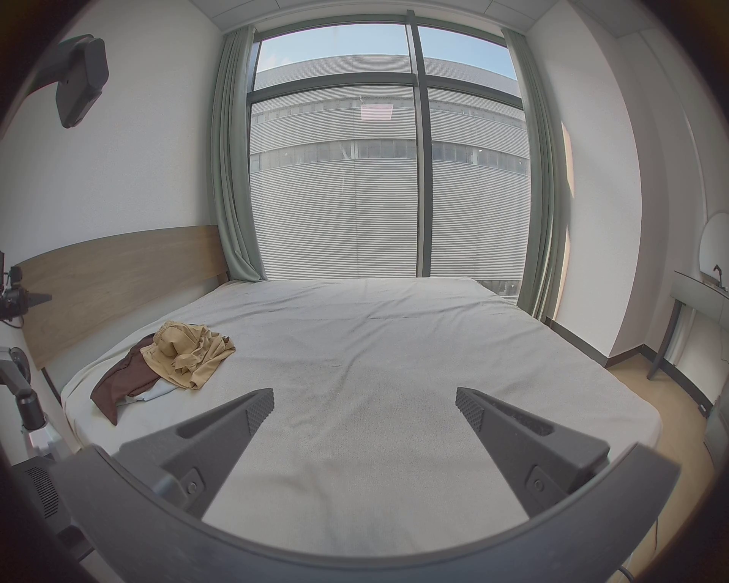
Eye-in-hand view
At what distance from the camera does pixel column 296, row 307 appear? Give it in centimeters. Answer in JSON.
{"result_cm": 95}

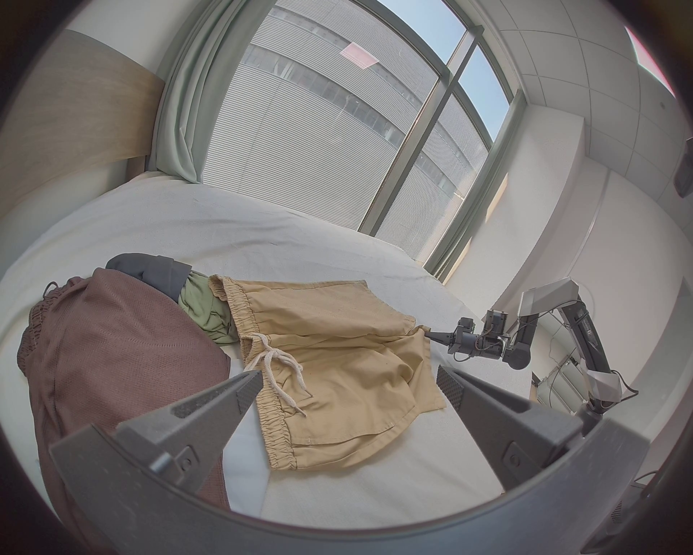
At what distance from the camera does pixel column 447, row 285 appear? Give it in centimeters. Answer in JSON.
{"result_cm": 206}

